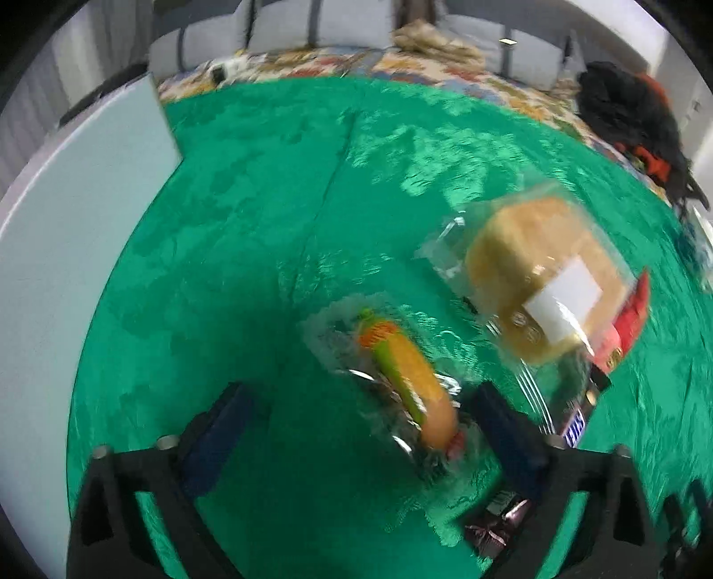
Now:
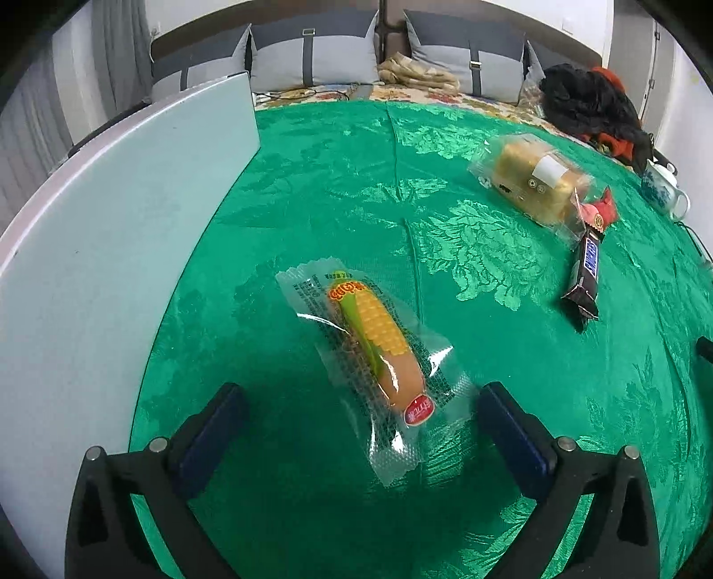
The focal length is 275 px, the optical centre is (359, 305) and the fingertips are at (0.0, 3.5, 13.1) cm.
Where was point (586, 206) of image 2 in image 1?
[605, 335]
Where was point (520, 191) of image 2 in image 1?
[495, 319]
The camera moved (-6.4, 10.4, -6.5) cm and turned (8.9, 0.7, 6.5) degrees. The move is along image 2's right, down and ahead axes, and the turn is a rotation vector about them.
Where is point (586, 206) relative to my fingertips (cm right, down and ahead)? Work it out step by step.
In image 1: (605, 335)
Lens distortion: too large to triangulate
Depth by eye ≈ 16.7 cm
Right of the camera ≈ 19.8 cm
Down from the camera ≈ -8.7 cm
Offset = (right, down, depth) − fingertips = (19.8, -8.7, 16.7) − (0.0, 3.5, 13.1) = (19.8, -12.2, 3.6) cm
Between the fingers? no
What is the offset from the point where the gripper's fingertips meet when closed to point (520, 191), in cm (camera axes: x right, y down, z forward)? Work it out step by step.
In image 1: (495, 319)
Lens distortion: too large to triangulate
Depth by eye ≈ 17.2 cm
Right of the camera ≈ 12.4 cm
Down from the camera ≈ -8.8 cm
Offset = (right, down, depth) − fingertips = (12.4, -8.8, 17.2) − (0.0, 3.5, 13.1) = (12.4, -12.3, 4.1) cm
Between the fingers? no
